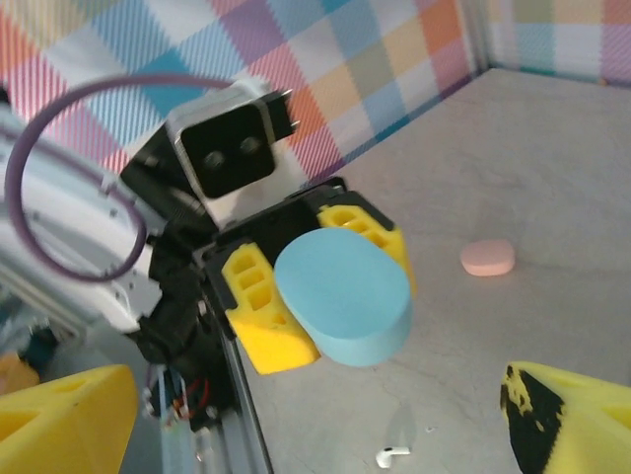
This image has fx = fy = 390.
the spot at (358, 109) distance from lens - 808 millimeters.
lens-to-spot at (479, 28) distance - 800 millimeters.
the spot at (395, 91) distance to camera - 821 millimeters.
